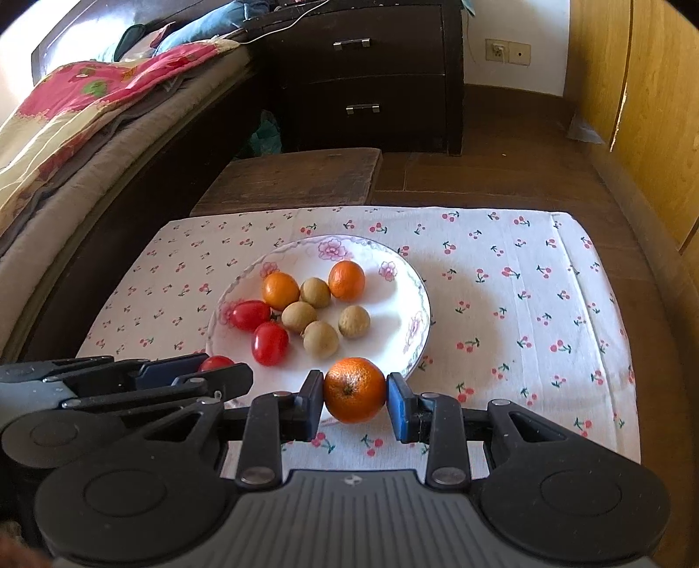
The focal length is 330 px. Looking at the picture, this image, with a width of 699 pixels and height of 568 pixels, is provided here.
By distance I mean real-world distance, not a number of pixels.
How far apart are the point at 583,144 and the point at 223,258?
115.3 cm

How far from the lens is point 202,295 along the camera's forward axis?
1.098 ft

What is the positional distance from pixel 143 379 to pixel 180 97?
1.983 feet

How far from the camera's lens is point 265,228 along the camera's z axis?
0.385 metres

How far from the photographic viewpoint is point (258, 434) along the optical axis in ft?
0.239

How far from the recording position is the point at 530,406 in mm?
206

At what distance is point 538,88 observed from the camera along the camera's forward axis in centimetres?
89.0

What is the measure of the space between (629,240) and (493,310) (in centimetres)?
69.9

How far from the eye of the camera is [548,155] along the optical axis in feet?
2.744

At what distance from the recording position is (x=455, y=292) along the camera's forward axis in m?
0.283

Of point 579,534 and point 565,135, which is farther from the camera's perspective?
point 565,135

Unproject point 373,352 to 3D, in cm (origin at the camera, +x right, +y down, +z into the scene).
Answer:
(1.6, 3.8, 25.4)

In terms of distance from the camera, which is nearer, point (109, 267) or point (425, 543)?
point (425, 543)

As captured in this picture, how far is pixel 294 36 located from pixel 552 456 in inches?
36.76

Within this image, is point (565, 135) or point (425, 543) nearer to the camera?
point (425, 543)

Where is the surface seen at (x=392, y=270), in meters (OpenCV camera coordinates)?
(0.035, -0.029, 0.279)

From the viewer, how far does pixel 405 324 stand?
25.4 cm

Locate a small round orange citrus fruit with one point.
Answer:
(355,390)
